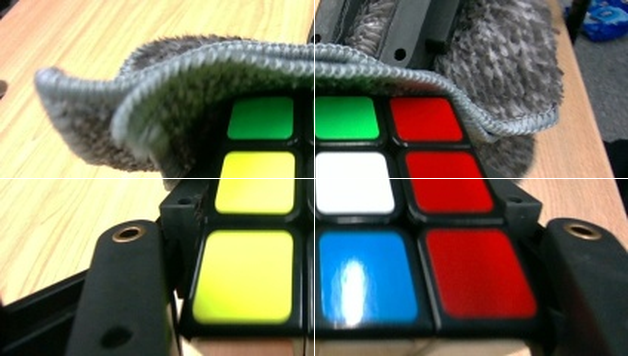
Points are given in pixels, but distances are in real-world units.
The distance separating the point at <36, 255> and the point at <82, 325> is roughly 21.9 centimeters.
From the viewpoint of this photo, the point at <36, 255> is 21.1 centimeters away.
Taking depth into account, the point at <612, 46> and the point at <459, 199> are 145.7 centimeters apart.
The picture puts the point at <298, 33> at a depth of 28.2 centimeters.
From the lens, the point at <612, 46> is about 106.1 centimeters away.
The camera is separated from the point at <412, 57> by 8.1 centimeters.
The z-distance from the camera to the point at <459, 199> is 6.4 centimeters.
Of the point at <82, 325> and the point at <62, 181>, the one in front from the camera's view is the point at <82, 325>.
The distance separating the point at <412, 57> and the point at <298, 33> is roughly 22.6 centimeters.
